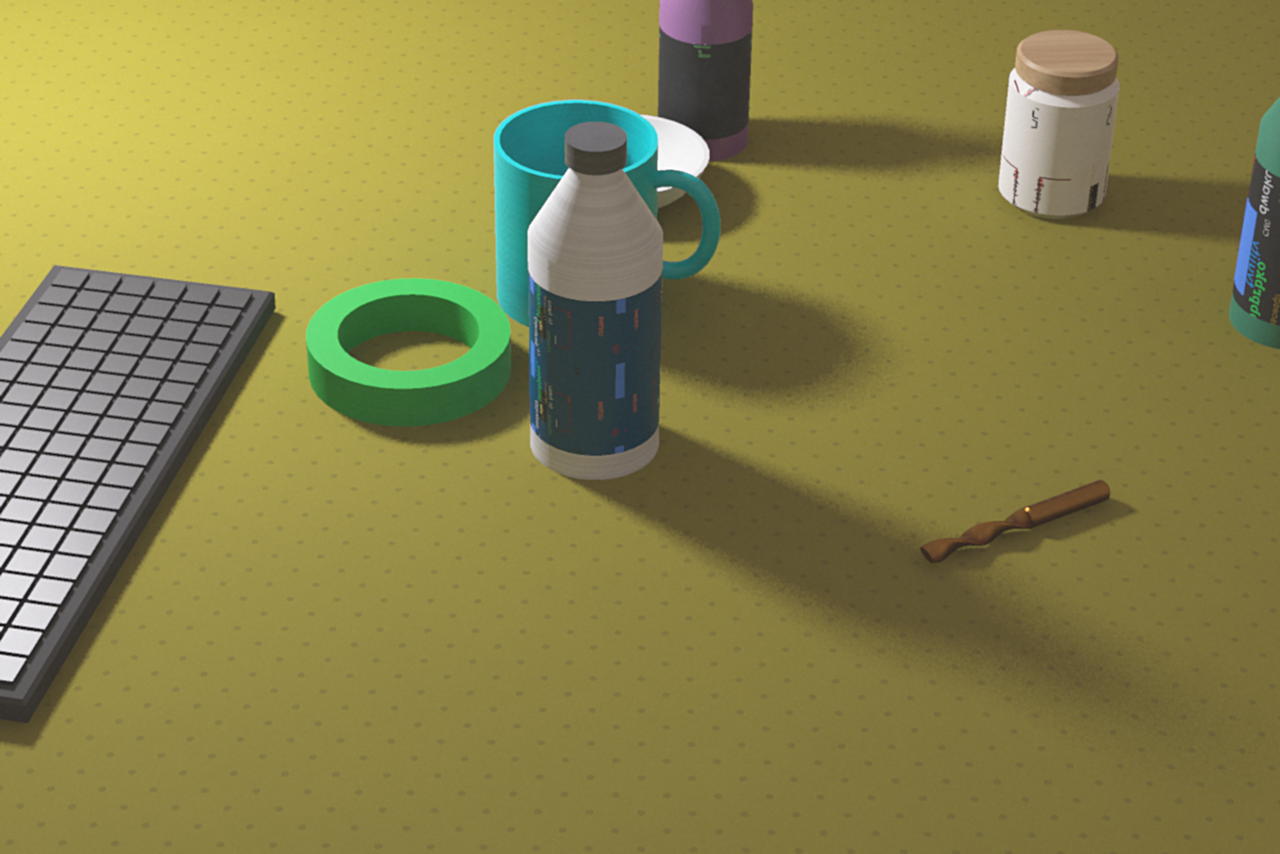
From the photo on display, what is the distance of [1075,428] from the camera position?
1401mm

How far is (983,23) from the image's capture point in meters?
1.79

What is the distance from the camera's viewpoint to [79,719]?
1.20m

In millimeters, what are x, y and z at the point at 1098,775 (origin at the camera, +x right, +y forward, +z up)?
(203, 1179, -154)

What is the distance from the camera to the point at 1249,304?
1465 millimetres

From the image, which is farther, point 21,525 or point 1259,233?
point 1259,233

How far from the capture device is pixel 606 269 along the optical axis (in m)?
1.29

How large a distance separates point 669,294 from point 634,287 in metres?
0.21

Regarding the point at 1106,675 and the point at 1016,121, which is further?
the point at 1016,121

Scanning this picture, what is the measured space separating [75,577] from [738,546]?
320 millimetres

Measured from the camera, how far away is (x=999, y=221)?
1577 mm

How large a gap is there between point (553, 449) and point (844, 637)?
0.19 metres

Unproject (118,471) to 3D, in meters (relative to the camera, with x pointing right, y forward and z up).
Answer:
(-0.260, 1.329, -0.022)

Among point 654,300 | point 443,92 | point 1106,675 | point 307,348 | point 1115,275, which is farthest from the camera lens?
point 443,92

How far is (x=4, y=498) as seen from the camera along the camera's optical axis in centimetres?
130.9

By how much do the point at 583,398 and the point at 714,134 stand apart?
1.127 ft

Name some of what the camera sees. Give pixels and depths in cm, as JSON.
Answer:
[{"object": "jar", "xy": [1059, 124], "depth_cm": 153.8}]

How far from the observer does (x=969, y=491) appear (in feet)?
4.44
